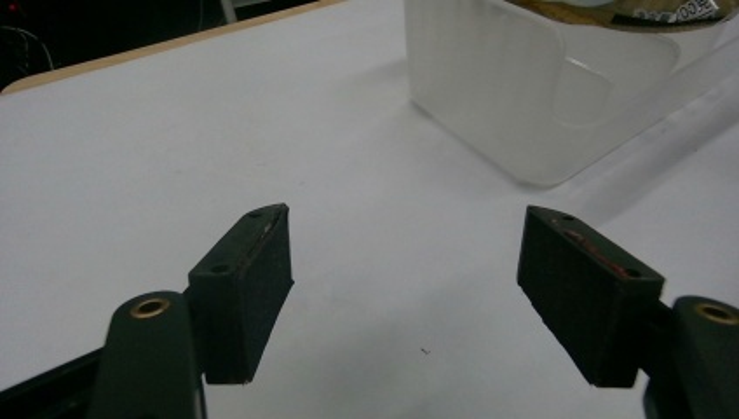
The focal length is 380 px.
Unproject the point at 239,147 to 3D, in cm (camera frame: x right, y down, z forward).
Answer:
(-8.8, -4.2, 25.6)

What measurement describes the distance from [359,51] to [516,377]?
288mm

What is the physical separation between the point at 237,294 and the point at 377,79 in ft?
0.878

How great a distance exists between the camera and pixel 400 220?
21.0cm

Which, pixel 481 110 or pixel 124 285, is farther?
pixel 481 110

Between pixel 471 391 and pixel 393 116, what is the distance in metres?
0.188

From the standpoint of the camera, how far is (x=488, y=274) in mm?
185

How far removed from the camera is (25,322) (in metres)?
0.178

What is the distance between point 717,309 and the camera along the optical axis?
0.213 feet

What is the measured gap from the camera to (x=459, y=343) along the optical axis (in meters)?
0.164

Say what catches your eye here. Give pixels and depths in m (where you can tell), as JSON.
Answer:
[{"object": "container", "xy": [487, 86], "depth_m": 0.203}, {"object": "printed packet", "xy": [628, 9]}]

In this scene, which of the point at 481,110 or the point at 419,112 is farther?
the point at 419,112

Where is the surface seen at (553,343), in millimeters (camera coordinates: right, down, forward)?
(79, 57, 162)

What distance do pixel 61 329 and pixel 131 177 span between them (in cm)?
10.1

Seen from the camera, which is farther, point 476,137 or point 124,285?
point 476,137

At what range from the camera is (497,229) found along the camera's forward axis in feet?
0.667

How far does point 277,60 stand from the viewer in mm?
333

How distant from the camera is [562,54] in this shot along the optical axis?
157 millimetres
